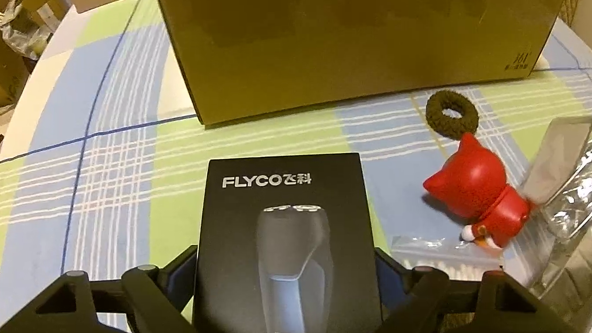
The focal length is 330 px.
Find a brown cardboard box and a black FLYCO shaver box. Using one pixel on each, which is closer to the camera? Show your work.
Brown cardboard box: at (289, 1), depth ~ 17.4 cm
Black FLYCO shaver box: at (286, 270), depth ~ 12.9 cm
Compare the depths: 12.9 < 17.4
Closer to the camera: black FLYCO shaver box
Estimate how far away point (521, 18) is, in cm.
20.4
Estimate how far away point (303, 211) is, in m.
0.143
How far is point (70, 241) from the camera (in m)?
0.200
